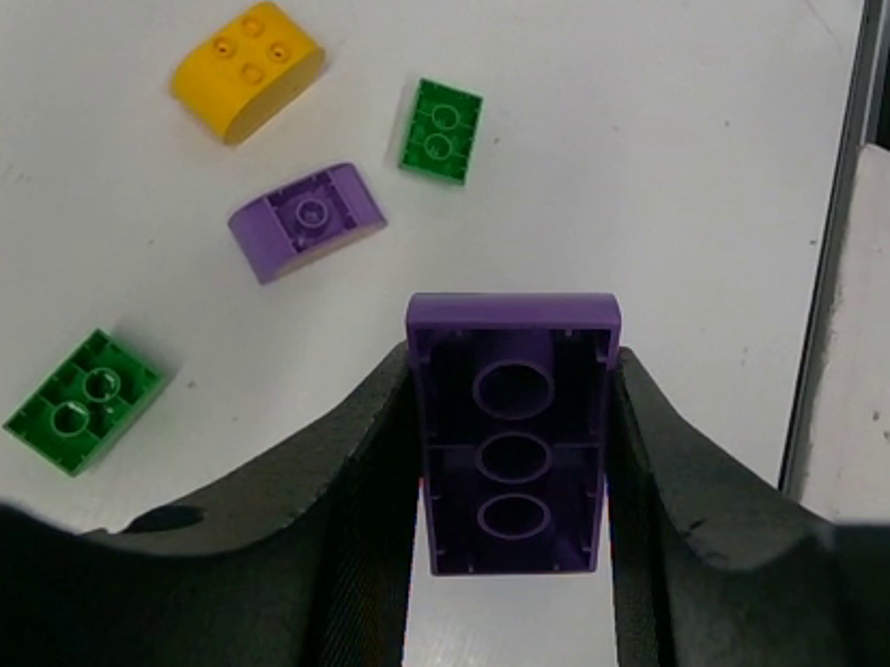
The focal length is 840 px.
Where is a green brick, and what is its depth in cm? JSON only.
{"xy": [93, 396], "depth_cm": 32.0}
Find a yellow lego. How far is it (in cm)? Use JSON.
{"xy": [261, 61], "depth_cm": 36.0}
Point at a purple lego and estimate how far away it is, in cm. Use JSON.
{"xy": [508, 369], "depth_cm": 13.4}
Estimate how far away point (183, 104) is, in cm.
36.4
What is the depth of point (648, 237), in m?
0.443
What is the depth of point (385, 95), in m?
0.415
